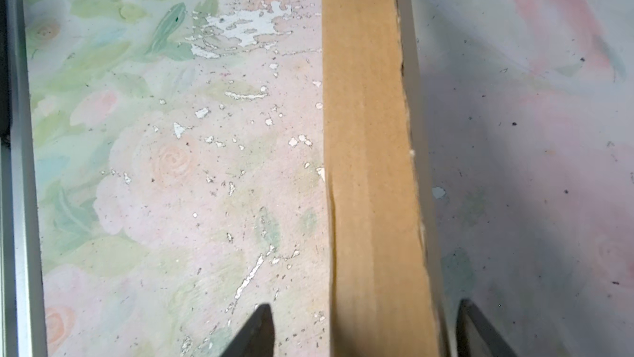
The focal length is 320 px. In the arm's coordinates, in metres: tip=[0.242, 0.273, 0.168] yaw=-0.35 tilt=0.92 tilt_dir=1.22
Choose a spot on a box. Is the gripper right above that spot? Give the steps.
Box: at (365, 84)
Where the gripper would land: (357, 318)
Gap right in the picture: about 0.003 m
Gap up in the picture: about 0.077 m
Picture right, in the arm's axes = (cos(yaw), sin(yaw)) = (cos(-0.35), sin(-0.35)) = (0.939, -0.343)
Picture up, in the arm's axes = (-sin(yaw), cos(yaw)) = (0.343, 0.939)
Move = gap right * picture right + gap up * picture up = 0.003 * (0.939, -0.343) + 0.077 * (0.343, 0.939) = (0.029, 0.071) m
Target = tip + move = (0.242, 0.273) + (0.029, 0.071) = (0.271, 0.344) m
Length of the move = sqrt(0.029^2 + 0.071^2) = 0.077 m
Lined up (within 0.02 m)? 0.077 >= 0.02, so no
